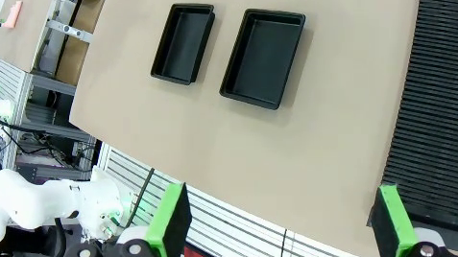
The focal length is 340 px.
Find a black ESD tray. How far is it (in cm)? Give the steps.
Location: (185, 35)
Endpoints: (171, 81), (194, 4)
Apparent size = sqrt((194 - 171)^2 + (81 - 4)^2) = 80 px
Actual size: about 19.2 cm
Depth = focal length * actual size / apparent size = 340 * 19.2 / 80 = 81.6 cm
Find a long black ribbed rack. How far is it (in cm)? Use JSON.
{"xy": [454, 105], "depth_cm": 49.3}
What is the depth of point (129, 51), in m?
0.894
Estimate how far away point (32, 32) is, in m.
1.602
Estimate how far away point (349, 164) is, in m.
0.574
